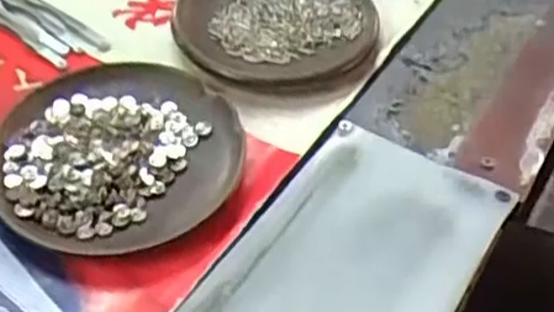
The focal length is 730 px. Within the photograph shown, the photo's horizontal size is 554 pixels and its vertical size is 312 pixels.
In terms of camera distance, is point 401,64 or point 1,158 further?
point 401,64

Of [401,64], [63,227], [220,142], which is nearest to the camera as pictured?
[63,227]

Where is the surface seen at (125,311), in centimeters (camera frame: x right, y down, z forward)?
(-6.2, 6.4, 30.2)

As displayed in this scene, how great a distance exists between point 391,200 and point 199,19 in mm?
162

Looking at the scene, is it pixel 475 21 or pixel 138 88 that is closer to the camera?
pixel 138 88

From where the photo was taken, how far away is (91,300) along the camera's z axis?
307 millimetres

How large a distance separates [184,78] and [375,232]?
13.0 centimetres

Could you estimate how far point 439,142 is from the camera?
381 millimetres

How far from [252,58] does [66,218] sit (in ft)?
0.460

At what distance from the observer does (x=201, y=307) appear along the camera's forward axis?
0.985ft

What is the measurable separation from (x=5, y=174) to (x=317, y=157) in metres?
0.145

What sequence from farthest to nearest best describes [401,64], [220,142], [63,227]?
[401,64]
[220,142]
[63,227]

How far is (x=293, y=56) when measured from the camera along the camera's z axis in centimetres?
41.1

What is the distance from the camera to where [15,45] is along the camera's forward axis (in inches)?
16.38

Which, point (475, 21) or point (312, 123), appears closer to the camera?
point (312, 123)

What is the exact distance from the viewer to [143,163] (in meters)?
0.345

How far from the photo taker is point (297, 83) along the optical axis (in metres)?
0.384

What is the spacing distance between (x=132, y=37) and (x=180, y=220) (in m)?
0.148

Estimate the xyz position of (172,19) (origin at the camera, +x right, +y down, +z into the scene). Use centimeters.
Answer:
(-6.1, -8.0, 42.5)

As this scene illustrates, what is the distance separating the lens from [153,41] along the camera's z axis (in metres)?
0.424

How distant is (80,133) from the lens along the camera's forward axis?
0.346m

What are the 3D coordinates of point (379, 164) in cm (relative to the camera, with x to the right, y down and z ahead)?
(5.0, 0.4, 35.6)

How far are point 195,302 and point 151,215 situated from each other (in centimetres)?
4.9
